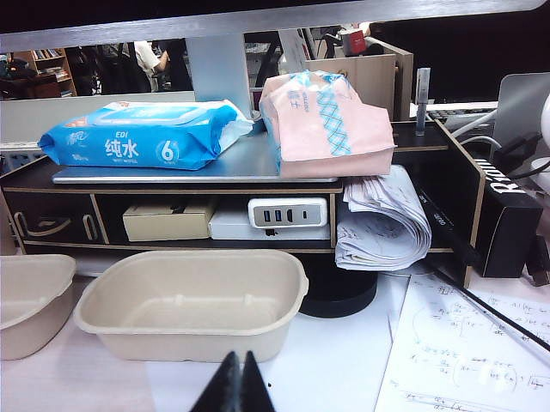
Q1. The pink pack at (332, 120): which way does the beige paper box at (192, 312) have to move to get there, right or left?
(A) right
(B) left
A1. A

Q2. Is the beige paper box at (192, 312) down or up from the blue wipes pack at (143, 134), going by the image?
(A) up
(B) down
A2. B

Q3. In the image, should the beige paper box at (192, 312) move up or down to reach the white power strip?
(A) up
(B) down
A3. A

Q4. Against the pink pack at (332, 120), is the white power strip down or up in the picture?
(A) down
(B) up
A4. A

